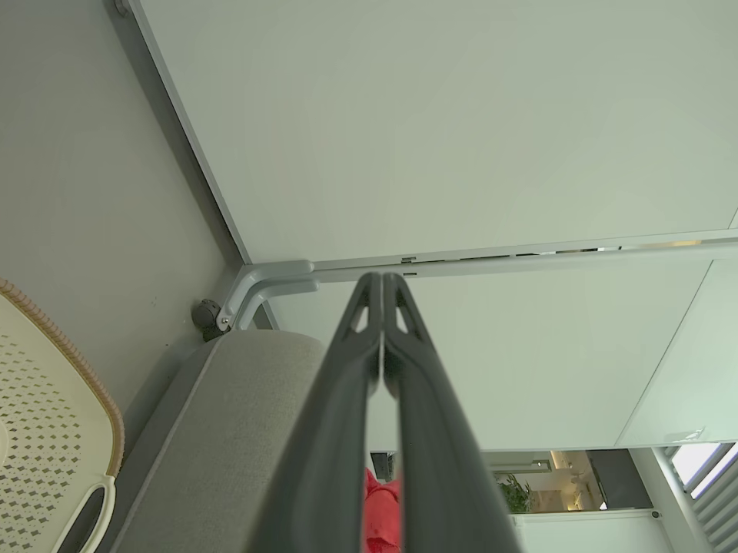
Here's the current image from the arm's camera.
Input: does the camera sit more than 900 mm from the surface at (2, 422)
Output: No.
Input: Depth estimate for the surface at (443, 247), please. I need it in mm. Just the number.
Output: 898
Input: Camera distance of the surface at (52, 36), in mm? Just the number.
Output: 527
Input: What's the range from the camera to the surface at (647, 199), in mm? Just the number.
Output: 780
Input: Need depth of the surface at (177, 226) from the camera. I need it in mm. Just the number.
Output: 799
